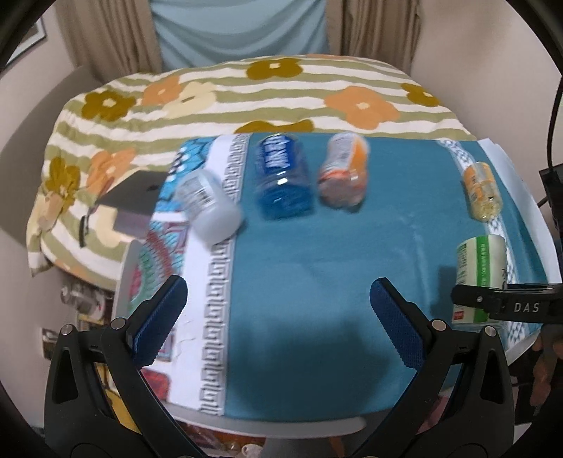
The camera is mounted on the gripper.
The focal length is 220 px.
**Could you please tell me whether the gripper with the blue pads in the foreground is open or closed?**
It is open.

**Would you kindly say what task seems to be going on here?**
Picking up or sorting drink containers.

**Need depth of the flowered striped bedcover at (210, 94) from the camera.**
75.0 cm

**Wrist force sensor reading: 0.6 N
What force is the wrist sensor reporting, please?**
The wrist force sensor is reporting 0.6 N.

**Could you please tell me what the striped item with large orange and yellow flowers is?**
It is a bedcover spread over a bed behind the table.

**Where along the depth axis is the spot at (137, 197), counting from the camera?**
44.8 cm

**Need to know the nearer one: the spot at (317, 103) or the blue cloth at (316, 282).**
the blue cloth at (316, 282)

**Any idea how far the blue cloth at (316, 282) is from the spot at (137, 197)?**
46.2 cm

